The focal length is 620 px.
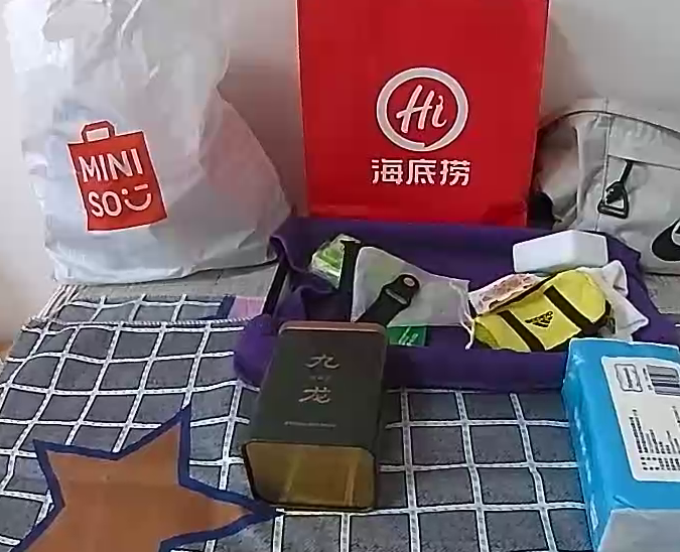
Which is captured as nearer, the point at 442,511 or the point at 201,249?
the point at 442,511

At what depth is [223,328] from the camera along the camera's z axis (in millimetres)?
546

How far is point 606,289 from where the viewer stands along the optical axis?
0.495 meters

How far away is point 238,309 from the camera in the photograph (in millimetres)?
572

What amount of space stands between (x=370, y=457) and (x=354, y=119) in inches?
13.86

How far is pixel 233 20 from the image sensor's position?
2.112ft

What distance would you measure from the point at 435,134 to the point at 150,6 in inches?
11.43

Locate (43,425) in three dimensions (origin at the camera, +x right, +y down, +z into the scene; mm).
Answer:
(-239, 107, 445)

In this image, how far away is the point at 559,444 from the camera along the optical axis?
41.3 centimetres

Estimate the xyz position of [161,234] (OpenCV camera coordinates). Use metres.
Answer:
(-0.166, -0.043, 0.564)

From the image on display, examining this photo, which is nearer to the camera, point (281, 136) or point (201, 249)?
point (201, 249)

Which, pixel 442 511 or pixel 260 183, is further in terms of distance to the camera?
pixel 260 183

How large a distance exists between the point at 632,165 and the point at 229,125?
1.309 feet

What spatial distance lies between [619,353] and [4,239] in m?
0.782

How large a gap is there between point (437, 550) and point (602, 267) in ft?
1.051

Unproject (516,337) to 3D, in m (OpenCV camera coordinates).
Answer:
(0.140, 0.048, 0.480)

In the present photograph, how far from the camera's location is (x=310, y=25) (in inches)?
21.42

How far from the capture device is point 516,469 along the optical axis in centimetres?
39.3

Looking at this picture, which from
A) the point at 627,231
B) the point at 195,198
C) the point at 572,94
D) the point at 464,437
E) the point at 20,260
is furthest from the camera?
the point at 20,260

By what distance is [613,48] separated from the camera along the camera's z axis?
2.097 ft

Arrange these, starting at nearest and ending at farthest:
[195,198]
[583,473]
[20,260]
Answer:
[583,473], [195,198], [20,260]

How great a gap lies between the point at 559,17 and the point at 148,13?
1.422ft

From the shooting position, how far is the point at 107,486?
15.50 inches
